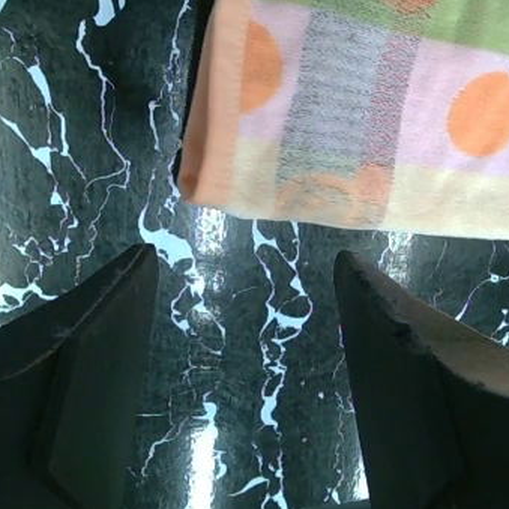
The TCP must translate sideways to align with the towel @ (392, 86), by 6.5 cm right.
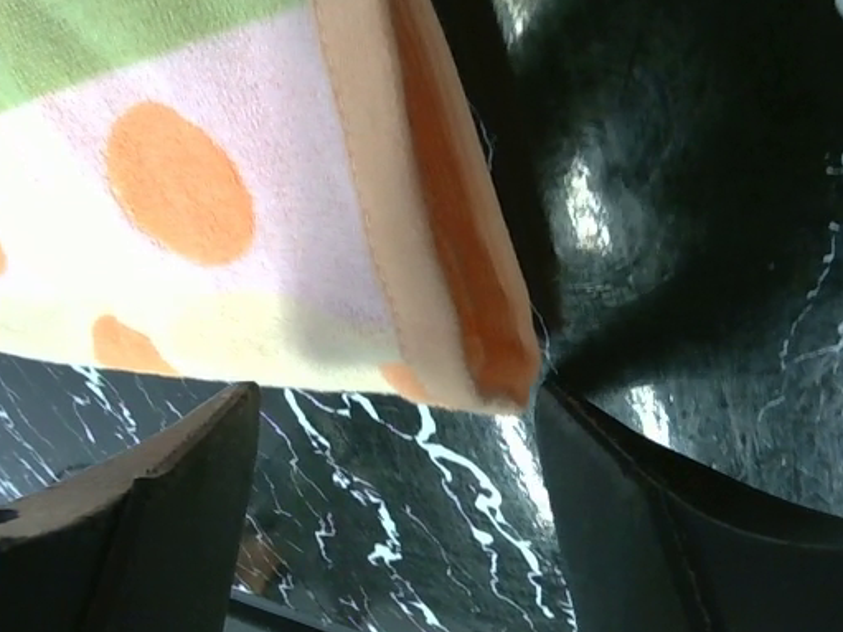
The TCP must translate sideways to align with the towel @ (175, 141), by 5.0 cm left.
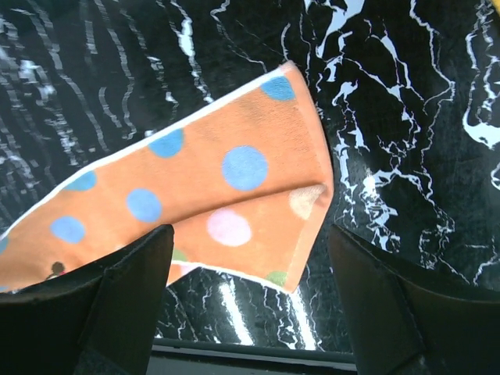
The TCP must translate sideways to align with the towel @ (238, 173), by 1.1 cm left.
